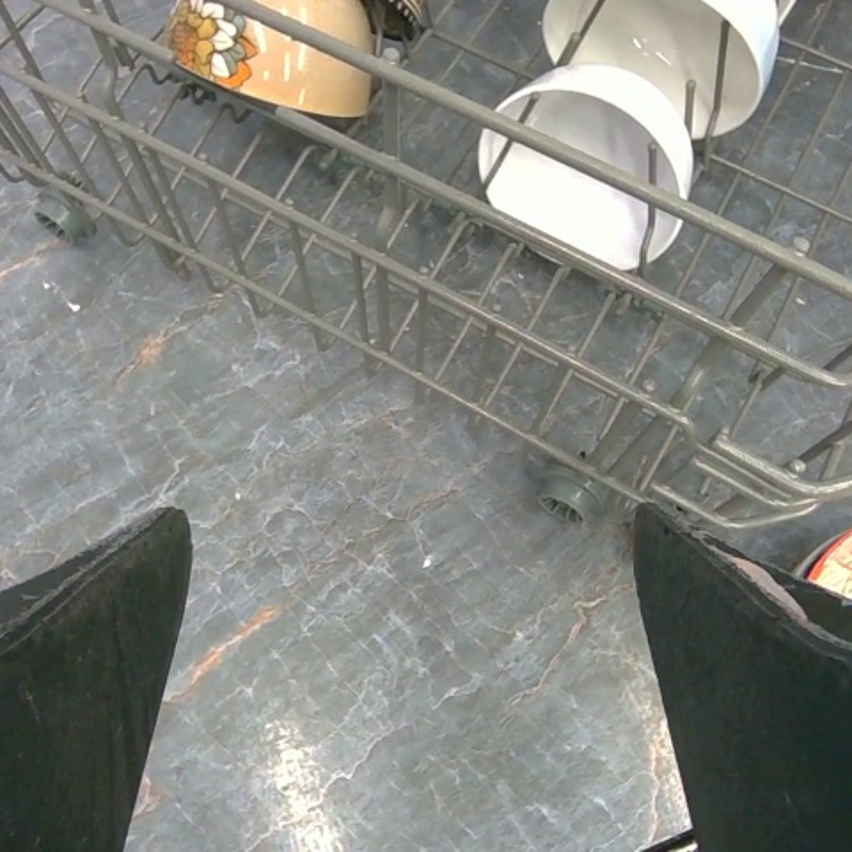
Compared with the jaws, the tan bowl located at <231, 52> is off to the left.
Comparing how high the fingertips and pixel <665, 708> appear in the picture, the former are higher.
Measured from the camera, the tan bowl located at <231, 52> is 0.369 m away.
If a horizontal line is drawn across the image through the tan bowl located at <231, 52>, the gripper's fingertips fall below it.
